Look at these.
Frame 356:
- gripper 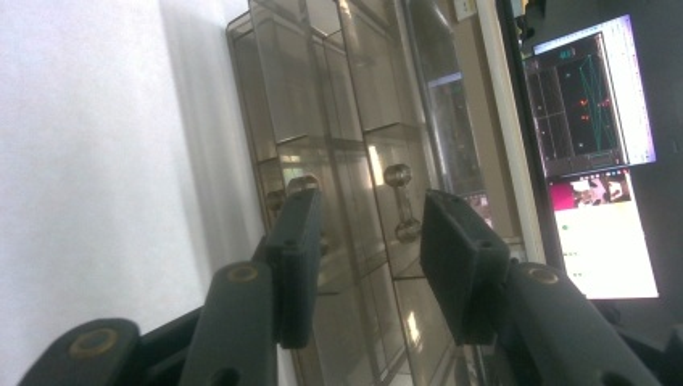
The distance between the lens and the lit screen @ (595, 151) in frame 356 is 1875 millimetres.
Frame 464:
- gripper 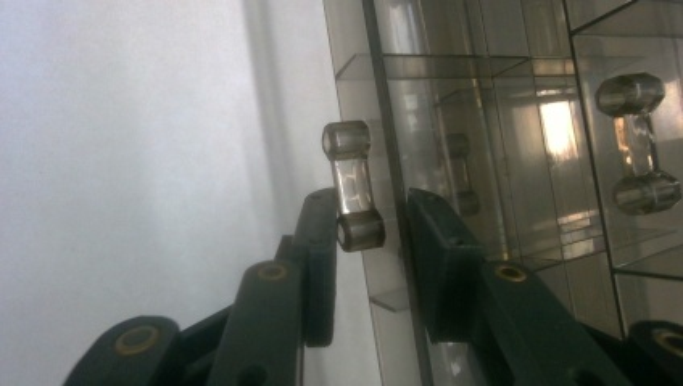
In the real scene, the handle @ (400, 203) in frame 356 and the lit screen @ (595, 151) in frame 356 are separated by 2191 millimetres, point to point.
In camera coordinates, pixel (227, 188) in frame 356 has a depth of 186 millimetres.
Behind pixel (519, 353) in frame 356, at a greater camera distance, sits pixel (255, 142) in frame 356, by 137 millimetres.
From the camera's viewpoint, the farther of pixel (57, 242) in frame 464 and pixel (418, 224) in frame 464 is pixel (57, 242) in frame 464.
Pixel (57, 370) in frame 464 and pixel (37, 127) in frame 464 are 81 millimetres apart.
